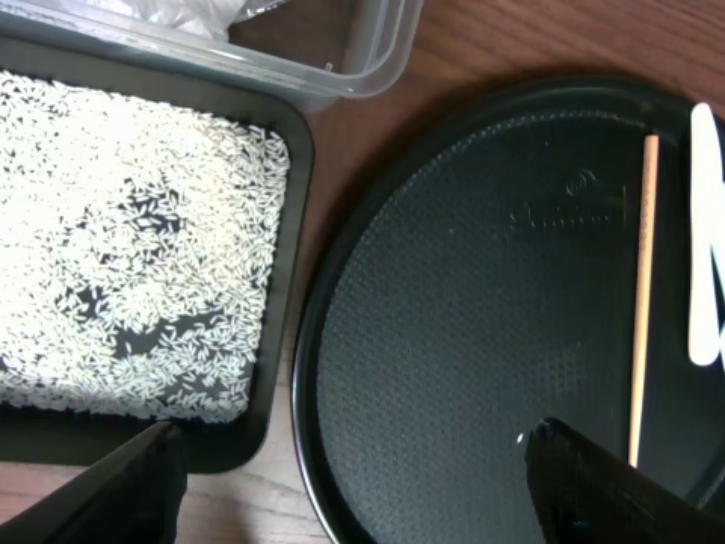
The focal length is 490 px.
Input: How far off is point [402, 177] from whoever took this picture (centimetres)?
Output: 27.3 cm from the camera.
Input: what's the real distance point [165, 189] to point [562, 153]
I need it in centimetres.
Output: They're about 23.0 cm apart.
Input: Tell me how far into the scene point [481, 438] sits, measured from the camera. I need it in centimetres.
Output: I'd estimate 31.4 cm.
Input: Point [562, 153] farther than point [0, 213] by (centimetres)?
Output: I'd say 5.8 cm.
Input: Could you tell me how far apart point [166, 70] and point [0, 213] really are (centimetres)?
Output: Roughly 10.9 cm in a straight line.
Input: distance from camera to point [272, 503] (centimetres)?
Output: It's roughly 29.9 cm from the lens.
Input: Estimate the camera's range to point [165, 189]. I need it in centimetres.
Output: The camera is 25.4 cm from point [165, 189].
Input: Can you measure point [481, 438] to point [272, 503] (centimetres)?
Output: My estimate is 13.6 cm.
